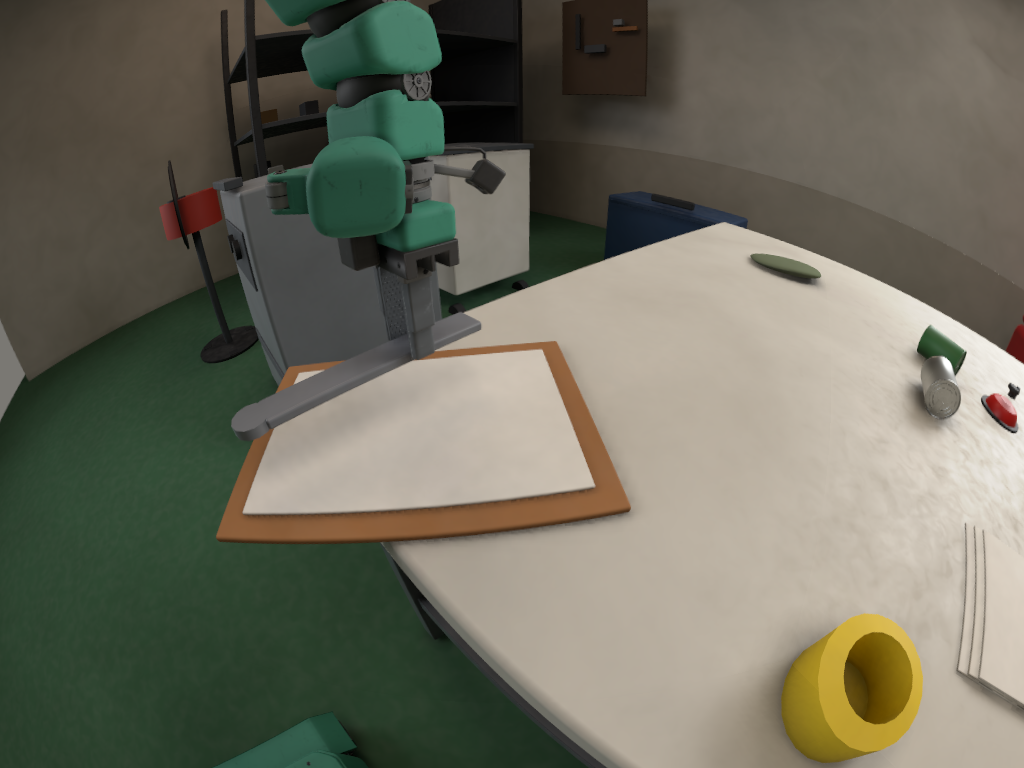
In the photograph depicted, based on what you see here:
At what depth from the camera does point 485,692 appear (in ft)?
2.545

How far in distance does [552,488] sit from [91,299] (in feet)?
14.721

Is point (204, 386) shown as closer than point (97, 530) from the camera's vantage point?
No

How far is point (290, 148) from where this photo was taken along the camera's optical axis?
3.151m

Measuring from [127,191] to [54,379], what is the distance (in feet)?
5.854

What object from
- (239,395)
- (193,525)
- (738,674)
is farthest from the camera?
(239,395)

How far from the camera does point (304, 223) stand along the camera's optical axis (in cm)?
104.1

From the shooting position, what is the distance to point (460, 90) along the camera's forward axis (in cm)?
331.3

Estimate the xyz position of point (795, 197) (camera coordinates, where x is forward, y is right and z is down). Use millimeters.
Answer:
(2473, 2280, -1500)

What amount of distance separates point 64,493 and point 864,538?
2.710m

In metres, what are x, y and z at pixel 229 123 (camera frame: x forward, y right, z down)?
(2.380, -2.421, -2.232)

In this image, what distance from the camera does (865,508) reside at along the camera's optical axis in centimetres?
28.5

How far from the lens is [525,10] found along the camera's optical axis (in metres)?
3.238

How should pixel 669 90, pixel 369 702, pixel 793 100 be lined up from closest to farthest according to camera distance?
pixel 369 702
pixel 793 100
pixel 669 90

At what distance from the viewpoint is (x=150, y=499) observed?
1156 mm

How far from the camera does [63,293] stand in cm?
200.5

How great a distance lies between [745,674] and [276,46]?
3272mm

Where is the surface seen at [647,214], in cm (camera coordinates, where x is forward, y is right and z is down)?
(241.8, 89.2, -111.6)

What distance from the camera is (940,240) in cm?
165.0

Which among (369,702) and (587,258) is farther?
(587,258)

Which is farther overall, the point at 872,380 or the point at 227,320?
the point at 227,320

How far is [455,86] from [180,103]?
2.722m

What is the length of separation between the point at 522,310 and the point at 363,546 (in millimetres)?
914
